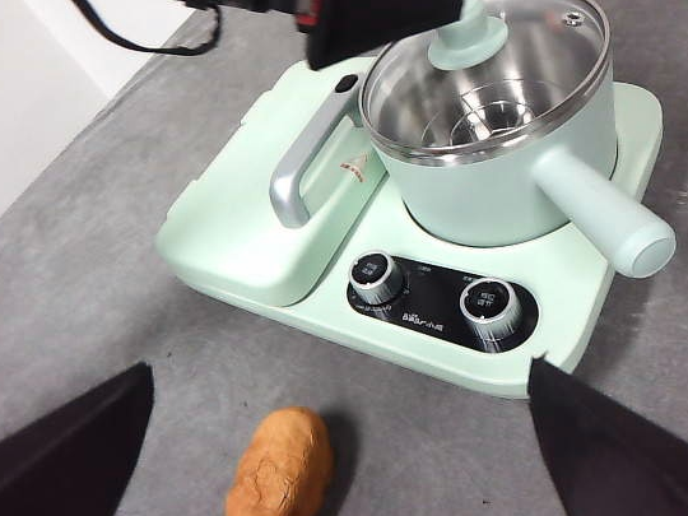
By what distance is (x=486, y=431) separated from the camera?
37.0cm

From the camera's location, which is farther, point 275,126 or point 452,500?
point 275,126

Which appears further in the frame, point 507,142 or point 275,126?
point 275,126

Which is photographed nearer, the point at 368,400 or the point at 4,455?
the point at 4,455

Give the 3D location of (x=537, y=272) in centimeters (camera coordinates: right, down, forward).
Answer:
(12.0, 0.9, 35.9)

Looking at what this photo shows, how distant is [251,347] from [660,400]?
0.304 metres

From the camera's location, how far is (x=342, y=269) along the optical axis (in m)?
0.426

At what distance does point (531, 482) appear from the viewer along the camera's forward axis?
1.119 ft

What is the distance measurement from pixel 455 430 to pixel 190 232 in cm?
26.0

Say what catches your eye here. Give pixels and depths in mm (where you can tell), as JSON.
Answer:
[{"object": "mint green small steamer", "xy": [496, 181], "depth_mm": 333}, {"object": "orange-brown potato", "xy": [282, 477], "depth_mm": 359}, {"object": "flat mint green griddle", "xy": [255, 224], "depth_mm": 448}, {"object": "glass lid", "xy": [521, 52]}]

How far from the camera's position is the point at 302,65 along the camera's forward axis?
57.1 cm

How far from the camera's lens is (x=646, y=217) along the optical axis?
0.275m

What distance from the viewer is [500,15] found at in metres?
0.372

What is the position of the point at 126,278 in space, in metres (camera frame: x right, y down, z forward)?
(-0.236, 0.022, 0.627)

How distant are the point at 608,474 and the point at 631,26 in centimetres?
55.9

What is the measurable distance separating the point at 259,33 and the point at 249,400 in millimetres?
611

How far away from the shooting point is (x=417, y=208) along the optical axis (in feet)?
1.296

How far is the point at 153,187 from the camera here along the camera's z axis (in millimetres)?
719
